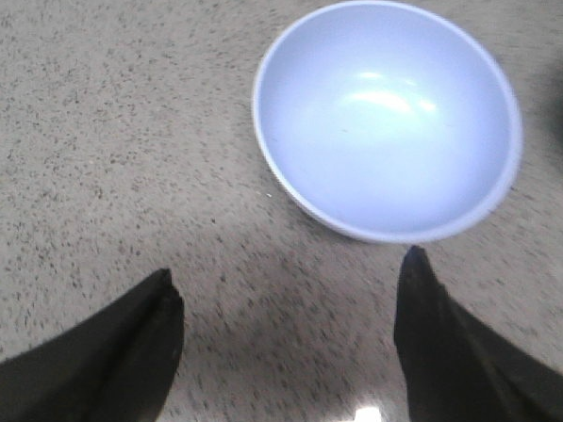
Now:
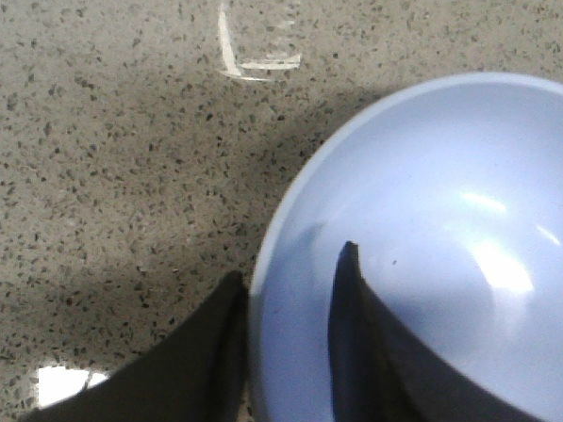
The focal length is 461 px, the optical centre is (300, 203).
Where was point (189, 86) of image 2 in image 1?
[222, 51]
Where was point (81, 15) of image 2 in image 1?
[164, 23]
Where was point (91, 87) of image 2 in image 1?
[171, 56]
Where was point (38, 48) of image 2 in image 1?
[143, 40]
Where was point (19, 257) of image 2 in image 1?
[139, 139]
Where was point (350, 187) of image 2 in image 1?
[311, 75]
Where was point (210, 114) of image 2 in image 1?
[235, 64]
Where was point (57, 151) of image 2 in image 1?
[156, 87]
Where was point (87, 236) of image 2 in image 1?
[174, 127]
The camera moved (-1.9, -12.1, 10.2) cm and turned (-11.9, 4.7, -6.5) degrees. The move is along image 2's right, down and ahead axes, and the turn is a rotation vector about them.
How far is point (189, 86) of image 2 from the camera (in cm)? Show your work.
Same point in image 1: (222, 51)
Lens distortion: small
With the camera's turn undone = (222, 51) rotated by (11.9, -4.7, 6.5) degrees = (198, -80)
Shift in y = -80 - 86 = -166 px
Pixels from centre = -80 - 203 = -283 px
Depth = (focal length * move down - pixels from centre * move ahead) / shift = (461 * (-12.1) - (-283) * 10.2) / (-166) = (-5578.1 - (-2886.6)) / (-166) = -2691.5 / (-166) = 16.2 cm
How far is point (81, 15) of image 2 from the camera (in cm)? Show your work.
Same point in image 1: (164, 23)
Lens distortion: small
With the camera's turn undone = (164, 23) rotated by (11.9, -4.7, 6.5) degrees = (133, -126)
Shift in y = -126 - 15 = -141 px
Pixels from centre = -126 - 203 = -329 px
Depth = (focal length * move down - pixels from centre * move ahead) / shift = (461 * (-12.1) - (-329) * 10.2) / (-141) = (-5578.1 - (-3355.8)) / (-141) = -2222.3 / (-141) = 15.8 cm
